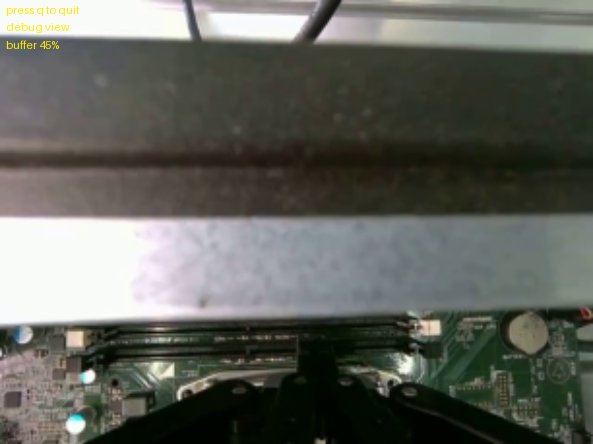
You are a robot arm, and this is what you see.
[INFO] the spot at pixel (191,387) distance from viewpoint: 16.6 centimetres
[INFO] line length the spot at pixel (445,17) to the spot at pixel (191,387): 25.3 centimetres
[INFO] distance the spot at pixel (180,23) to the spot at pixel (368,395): 21.3 centimetres
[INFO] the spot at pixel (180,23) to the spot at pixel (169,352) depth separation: 3.9 centimetres
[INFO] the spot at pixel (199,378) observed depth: 16.5 centimetres
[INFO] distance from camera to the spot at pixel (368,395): 9.2 centimetres
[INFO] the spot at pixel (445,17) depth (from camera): 22.3 centimetres
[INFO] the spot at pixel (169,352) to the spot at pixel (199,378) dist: 1.8 centimetres
